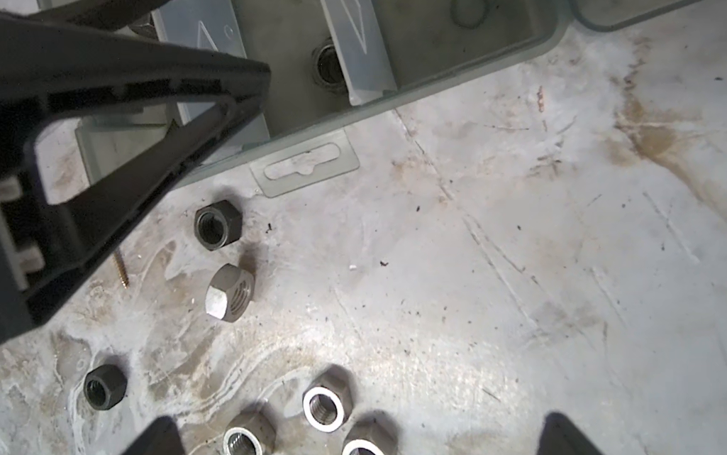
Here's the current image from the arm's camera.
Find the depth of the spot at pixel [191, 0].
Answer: Close to 186 millimeters.
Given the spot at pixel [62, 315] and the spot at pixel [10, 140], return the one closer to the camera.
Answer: That would be the spot at pixel [10, 140].
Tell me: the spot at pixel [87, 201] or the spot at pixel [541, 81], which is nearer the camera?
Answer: The closer one is the spot at pixel [87, 201].
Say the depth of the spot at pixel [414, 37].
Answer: Looks like 193 millimeters.
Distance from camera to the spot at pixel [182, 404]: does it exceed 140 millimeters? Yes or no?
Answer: yes
